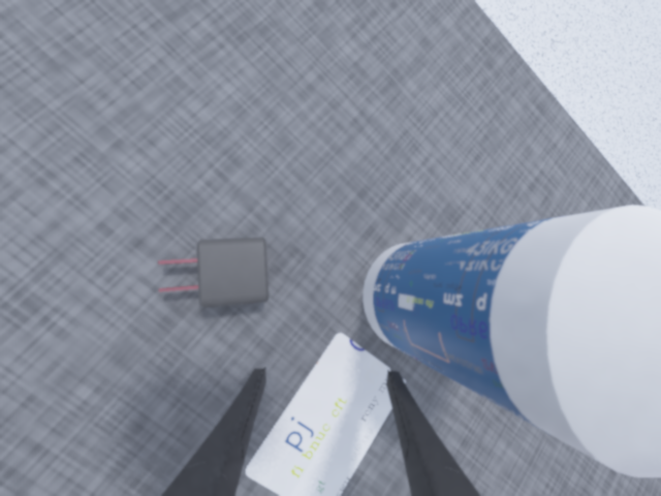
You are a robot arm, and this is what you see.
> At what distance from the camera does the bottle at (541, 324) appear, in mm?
65mm
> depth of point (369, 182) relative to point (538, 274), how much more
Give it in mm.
108mm
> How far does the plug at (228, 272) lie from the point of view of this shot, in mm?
132mm
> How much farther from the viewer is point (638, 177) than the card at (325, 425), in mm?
1073mm
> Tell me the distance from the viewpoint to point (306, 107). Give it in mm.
171mm
